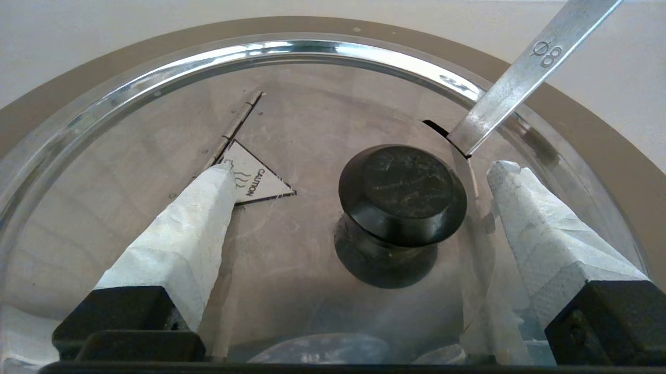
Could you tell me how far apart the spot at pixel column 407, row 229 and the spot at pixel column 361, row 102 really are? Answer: ~0.099 m.
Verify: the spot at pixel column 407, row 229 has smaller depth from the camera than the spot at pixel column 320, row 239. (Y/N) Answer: Y.
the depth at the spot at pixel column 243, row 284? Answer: ~0.122 m.
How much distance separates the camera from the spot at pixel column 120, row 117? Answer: ~0.168 m.
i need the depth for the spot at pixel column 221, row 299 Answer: ~0.119 m.
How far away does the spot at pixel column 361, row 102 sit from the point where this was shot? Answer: ~0.188 m.
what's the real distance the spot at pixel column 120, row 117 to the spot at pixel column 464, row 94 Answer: ~0.184 m.
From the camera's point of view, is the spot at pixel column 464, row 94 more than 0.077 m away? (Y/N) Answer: Y.
